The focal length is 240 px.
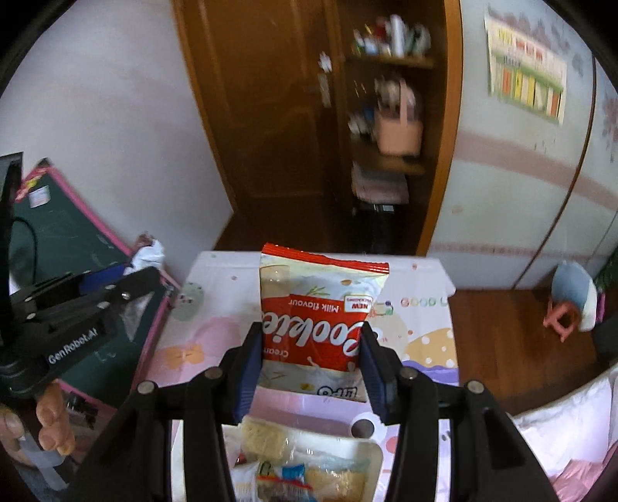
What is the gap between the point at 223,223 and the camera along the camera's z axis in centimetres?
163.7

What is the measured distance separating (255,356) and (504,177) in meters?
1.008

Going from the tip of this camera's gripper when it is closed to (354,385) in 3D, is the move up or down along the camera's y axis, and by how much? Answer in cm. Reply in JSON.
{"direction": "down", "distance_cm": 2.1}

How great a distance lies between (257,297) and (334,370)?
0.444 metres

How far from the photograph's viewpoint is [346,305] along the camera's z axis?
108mm

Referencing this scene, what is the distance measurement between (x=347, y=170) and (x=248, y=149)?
65.6 centimetres

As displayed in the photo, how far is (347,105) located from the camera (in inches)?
42.14

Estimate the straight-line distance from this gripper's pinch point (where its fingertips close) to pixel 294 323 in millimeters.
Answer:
24

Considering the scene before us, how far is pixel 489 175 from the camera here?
2.114 ft

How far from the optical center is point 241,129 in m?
1.267

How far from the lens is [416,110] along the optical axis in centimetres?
67.8

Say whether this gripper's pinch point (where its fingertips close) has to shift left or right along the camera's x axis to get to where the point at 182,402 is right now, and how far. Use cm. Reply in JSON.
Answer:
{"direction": "left", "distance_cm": 4.6}

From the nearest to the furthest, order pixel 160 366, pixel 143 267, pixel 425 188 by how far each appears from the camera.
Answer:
pixel 143 267, pixel 160 366, pixel 425 188

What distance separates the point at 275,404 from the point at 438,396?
1.237ft

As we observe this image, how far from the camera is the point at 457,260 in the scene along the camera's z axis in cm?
101.0

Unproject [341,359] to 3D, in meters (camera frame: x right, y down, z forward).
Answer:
(0.015, 0.043, 0.103)

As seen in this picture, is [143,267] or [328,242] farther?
[328,242]

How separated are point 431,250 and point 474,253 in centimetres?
25.2

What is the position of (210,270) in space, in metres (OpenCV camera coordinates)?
(-0.269, 0.011, 0.600)

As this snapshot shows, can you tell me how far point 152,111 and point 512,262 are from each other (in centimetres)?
204.1

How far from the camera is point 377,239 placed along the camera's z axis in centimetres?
129.0

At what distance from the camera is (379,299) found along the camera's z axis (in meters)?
0.482

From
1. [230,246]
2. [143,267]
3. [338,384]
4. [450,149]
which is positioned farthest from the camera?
[230,246]

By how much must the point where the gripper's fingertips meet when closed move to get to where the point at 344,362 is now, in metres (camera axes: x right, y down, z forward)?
(0.015, 0.009, -0.026)

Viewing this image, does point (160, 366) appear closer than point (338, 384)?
No

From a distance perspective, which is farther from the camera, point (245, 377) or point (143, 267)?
point (143, 267)

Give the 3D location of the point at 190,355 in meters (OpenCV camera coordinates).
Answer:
(-0.261, 0.195, 0.444)
